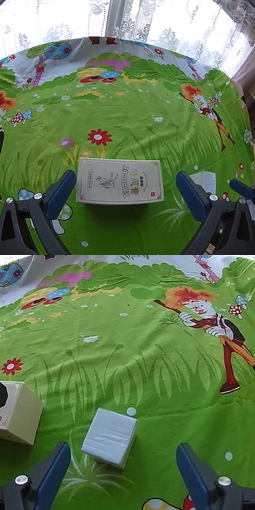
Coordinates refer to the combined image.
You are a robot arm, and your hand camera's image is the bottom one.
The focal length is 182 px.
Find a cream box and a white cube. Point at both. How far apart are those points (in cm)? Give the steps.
Cream box: pixel (15, 416), depth ≈ 14.5 cm
White cube: pixel (110, 437), depth ≈ 13.8 cm
Offset across the image ≈ 9.0 cm
Depth offset = 14.5 - 13.8 = 0.7 cm
Total distance = √(offset across the image² + depth offset²) = √(9.0² + 0.7²) = 9.0 cm
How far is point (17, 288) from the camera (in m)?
0.36
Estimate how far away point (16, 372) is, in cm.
22.6
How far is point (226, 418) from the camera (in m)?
0.19
